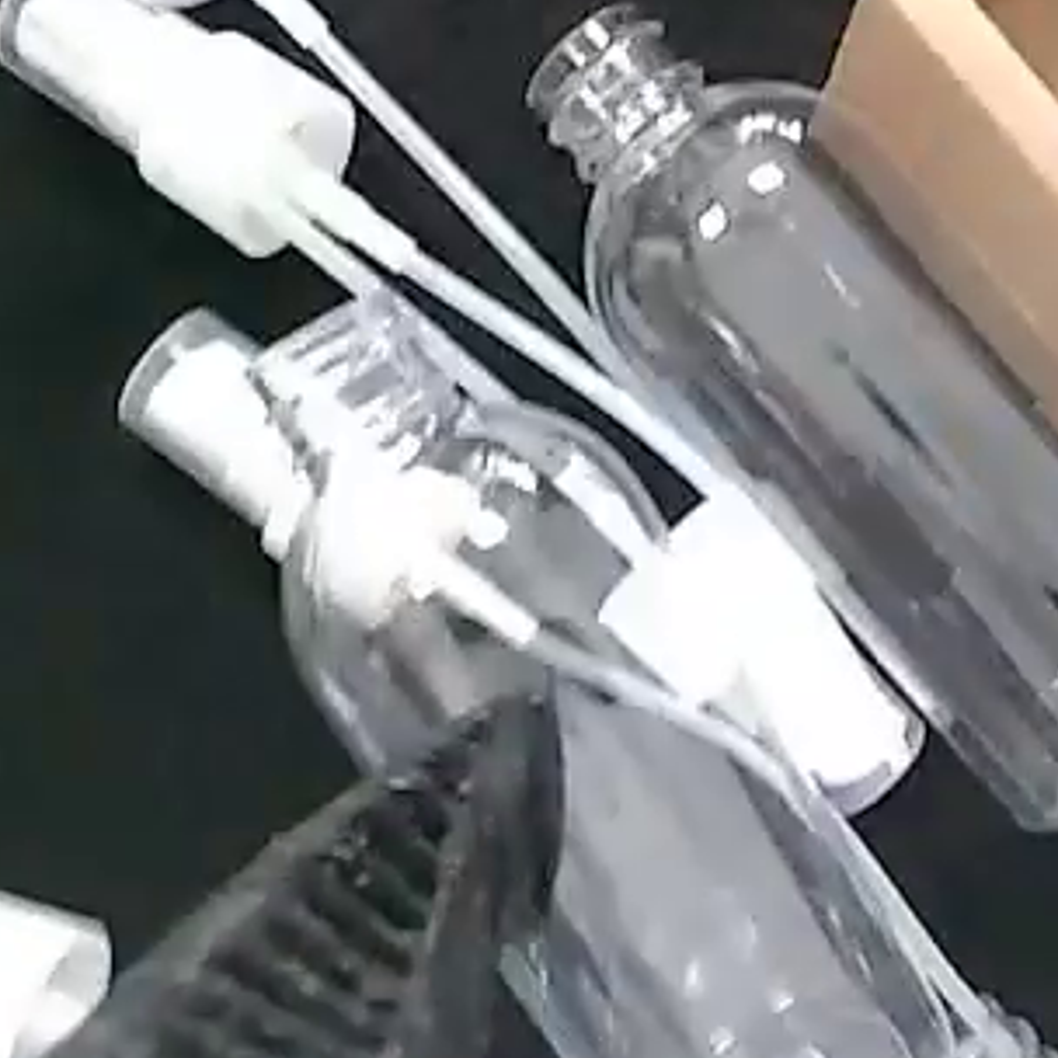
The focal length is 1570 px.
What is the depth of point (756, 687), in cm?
18.6
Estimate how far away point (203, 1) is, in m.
0.21
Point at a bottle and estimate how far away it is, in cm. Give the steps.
Pixel: (753, 290)
Endpoints: (763, 504), (963, 321)
Size in pixels = sqrt((963 - 763)^2 + (504 - 321)^2) = 271 px
Actual size ≈ 3.3 cm
Distance = focal length * actual size / size in pixels = 1570 * 3.3 / 271 = 19.1 cm
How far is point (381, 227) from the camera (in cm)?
21.0
